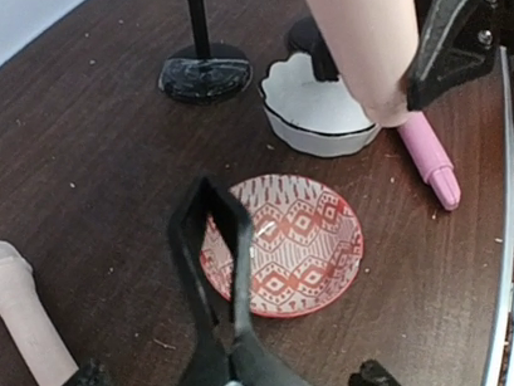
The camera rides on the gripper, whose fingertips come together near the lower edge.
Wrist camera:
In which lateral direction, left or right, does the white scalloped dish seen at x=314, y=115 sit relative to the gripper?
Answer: right
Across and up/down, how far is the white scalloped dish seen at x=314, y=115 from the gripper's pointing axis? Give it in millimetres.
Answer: 81 mm right, 36 mm down
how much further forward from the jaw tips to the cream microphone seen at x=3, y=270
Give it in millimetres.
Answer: approx. 174 mm
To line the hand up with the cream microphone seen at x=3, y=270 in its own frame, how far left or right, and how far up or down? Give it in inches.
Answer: 7.2 in left, 4.5 in down
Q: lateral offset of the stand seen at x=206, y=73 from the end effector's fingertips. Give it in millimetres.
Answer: 29 mm left
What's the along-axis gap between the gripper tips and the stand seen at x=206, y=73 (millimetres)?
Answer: approx. 426 mm
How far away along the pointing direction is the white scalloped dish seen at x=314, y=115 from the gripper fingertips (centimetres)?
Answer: approx. 32.6 cm
